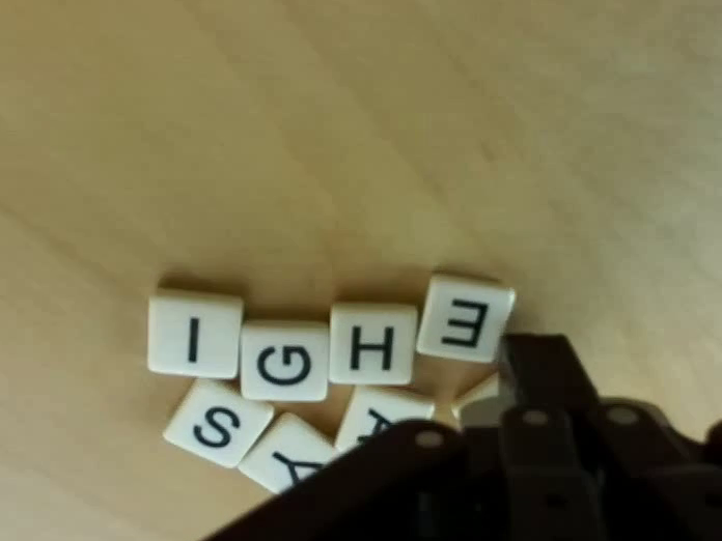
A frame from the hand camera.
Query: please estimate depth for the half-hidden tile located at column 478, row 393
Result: It's roughly 177 mm from the lens.
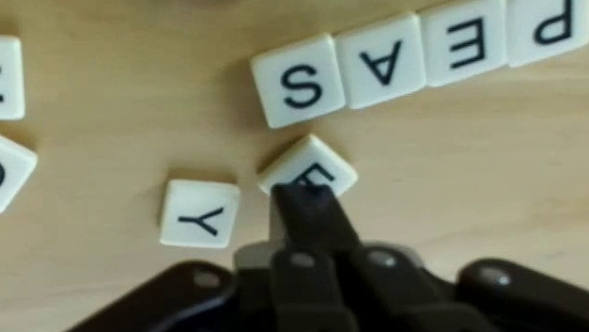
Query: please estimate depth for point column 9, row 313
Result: It's roughly 185 mm from the lens.
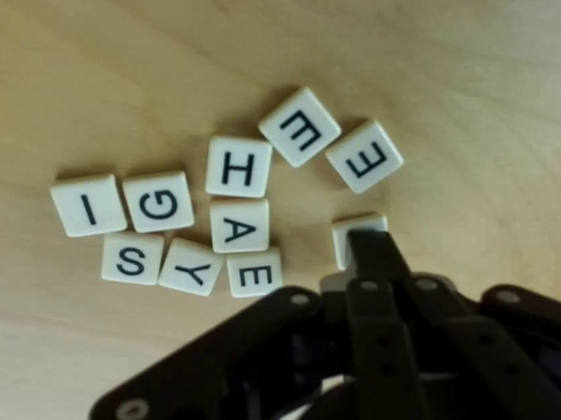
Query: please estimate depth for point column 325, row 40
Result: It's roughly 140 mm from the lens.
